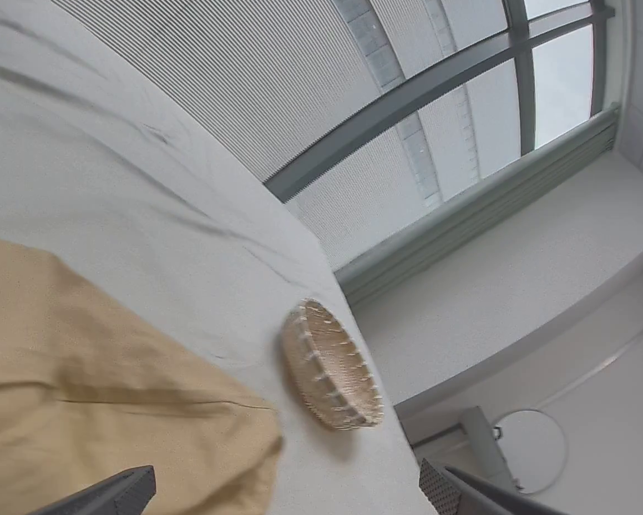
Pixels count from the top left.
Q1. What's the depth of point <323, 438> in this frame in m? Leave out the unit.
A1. 0.408

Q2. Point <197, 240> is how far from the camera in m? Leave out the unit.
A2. 0.461

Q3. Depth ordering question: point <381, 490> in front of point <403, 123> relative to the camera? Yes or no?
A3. Yes

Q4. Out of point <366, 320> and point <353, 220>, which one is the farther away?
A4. point <366, 320>

